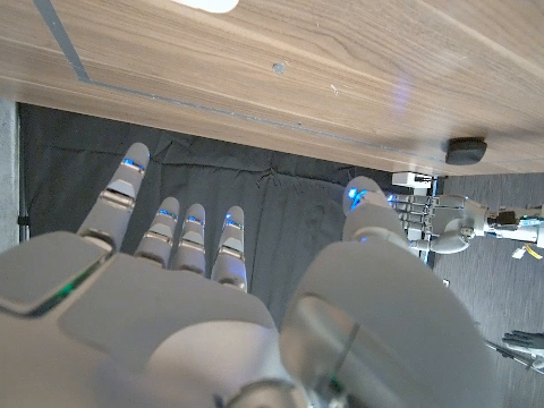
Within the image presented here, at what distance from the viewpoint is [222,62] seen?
1.013 ft

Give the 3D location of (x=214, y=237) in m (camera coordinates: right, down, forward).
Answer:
(-0.218, 0.115, 0.910)

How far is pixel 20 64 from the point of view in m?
0.342

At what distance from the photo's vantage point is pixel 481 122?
1.404ft

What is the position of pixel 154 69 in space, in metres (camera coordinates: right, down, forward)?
(-0.170, -0.178, 0.343)

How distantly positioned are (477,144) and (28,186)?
1.057 m

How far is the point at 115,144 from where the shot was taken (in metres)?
0.715

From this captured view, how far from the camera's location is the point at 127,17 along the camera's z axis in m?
0.239

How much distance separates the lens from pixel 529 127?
430 mm

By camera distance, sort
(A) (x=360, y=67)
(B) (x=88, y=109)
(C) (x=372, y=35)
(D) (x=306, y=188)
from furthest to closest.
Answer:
(D) (x=306, y=188)
(B) (x=88, y=109)
(A) (x=360, y=67)
(C) (x=372, y=35)

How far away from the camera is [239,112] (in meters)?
0.472

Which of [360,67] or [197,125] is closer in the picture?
[360,67]

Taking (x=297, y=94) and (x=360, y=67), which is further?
(x=297, y=94)

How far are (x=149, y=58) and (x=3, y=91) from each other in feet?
1.395

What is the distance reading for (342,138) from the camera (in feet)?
1.975

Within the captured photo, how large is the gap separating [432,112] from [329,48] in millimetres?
224

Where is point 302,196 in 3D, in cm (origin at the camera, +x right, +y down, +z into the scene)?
(11.3, -2.7, 104.9)

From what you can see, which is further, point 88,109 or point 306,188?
point 306,188

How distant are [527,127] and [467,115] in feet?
0.333

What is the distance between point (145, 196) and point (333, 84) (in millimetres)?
671

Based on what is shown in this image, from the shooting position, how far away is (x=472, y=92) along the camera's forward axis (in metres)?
0.342

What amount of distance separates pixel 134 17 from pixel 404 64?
282mm

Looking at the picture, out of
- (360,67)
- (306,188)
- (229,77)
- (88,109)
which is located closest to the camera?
(360,67)
